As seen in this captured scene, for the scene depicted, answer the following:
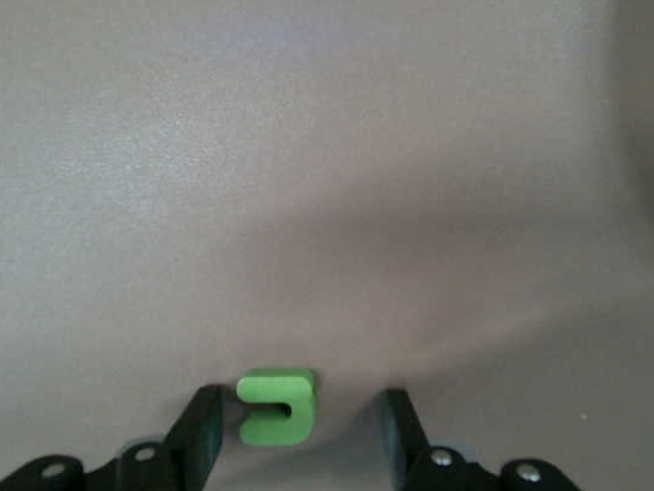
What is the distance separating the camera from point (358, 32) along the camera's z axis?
0.454 feet

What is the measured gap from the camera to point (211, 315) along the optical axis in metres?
0.151

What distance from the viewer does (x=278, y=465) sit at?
156 millimetres

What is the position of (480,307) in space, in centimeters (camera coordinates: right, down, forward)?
(4.9, 2.0, 14.6)

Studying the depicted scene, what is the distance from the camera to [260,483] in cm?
15.8

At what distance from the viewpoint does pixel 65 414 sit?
15.9cm

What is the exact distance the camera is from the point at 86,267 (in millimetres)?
152

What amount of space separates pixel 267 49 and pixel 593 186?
0.108 metres

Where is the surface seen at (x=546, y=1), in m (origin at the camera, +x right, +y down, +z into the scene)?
(0.065, -0.072, 0.134)

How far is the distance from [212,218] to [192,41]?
54 mm

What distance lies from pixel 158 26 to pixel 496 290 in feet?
0.435

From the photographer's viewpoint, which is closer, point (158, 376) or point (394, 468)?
point (394, 468)

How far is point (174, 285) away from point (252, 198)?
0.038 metres

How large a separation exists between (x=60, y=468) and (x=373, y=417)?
8.9cm

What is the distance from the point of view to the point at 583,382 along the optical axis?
0.483 ft

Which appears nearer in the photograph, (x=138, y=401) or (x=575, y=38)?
(x=575, y=38)

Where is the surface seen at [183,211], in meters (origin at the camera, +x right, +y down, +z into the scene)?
(-0.045, -0.011, 0.148)

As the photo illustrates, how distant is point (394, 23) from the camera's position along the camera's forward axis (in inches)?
5.41

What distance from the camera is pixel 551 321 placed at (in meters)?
0.145
